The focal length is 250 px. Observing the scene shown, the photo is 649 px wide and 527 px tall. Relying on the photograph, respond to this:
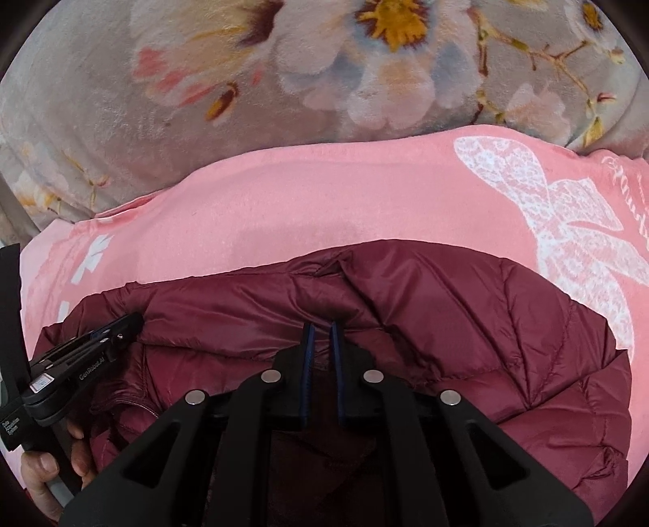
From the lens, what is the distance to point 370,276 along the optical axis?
110mm

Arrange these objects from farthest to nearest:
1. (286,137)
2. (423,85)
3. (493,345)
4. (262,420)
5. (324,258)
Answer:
(286,137), (423,85), (324,258), (493,345), (262,420)

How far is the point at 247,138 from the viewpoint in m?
0.257

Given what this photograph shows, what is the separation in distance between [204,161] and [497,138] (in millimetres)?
361

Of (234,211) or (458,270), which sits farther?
(234,211)

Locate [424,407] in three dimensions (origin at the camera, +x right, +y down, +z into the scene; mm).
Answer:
(32, 46, 66)

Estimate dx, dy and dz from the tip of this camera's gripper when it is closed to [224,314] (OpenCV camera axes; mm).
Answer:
(-59, -7, 7)

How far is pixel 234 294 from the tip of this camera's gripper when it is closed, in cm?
5.6

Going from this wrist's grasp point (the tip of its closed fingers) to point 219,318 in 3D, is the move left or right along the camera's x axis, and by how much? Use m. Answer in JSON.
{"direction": "left", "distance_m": 0.062}

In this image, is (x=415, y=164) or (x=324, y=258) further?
(x=415, y=164)

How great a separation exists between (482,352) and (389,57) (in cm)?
25.5

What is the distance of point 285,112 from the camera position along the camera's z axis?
23.3 cm

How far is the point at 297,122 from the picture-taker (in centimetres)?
24.7

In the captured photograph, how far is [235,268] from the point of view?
17.2cm

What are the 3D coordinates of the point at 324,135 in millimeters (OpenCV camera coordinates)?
(1, -150, 266)

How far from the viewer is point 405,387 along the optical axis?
0.069 metres

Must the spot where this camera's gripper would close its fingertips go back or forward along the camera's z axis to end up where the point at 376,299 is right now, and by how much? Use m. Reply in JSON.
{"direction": "back", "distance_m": 0.022}

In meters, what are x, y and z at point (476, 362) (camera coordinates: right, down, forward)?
(0.065, 0.043, 0.086)

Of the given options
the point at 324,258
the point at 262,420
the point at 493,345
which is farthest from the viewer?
the point at 324,258

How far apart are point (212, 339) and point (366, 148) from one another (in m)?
0.234

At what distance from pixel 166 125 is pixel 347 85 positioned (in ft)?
0.679

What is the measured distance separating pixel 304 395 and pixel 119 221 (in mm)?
422

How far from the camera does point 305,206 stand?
0.191 metres

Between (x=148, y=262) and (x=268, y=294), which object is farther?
(x=148, y=262)

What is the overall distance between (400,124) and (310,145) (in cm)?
10.7

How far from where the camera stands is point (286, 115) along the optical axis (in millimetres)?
237

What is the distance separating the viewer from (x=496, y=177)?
0.190 metres
